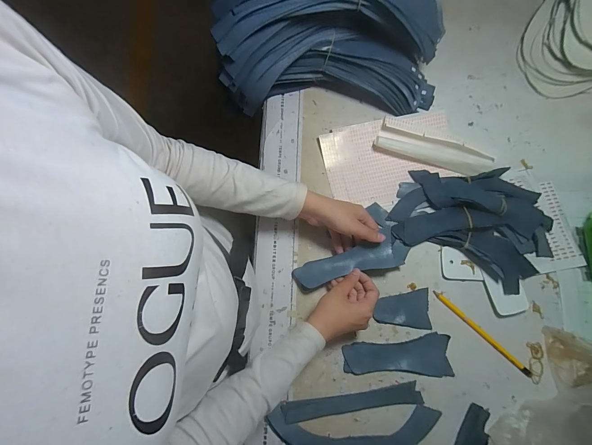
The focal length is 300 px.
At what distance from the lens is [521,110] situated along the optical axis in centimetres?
55.6

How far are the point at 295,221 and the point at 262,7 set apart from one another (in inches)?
11.63

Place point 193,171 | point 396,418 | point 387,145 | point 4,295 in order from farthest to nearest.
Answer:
point 387,145, point 396,418, point 193,171, point 4,295

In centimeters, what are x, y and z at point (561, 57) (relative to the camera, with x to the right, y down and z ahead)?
(46.4, -28.7, 53.0)

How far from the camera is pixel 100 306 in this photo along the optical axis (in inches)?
6.56

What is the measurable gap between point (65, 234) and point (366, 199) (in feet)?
1.421

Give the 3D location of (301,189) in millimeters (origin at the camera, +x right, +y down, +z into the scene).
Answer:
(7, -45, 415)

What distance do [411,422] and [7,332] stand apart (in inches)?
19.29

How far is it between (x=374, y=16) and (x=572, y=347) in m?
0.552

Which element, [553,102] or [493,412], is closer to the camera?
[493,412]

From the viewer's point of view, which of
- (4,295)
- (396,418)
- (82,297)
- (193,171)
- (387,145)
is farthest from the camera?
(387,145)

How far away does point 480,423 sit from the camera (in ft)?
1.454

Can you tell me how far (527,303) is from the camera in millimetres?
471

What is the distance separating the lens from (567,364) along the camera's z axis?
1.506ft

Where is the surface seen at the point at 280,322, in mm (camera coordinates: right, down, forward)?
(-23, 153, 467)

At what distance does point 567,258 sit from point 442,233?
0.211 m

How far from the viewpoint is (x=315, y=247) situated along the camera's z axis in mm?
495

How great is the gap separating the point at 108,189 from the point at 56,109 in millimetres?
51

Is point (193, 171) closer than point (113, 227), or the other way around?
point (113, 227)

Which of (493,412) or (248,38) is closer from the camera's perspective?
(248,38)

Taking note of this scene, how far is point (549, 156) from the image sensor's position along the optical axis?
1.747ft

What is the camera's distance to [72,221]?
0.520 feet

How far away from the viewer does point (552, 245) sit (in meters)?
0.493
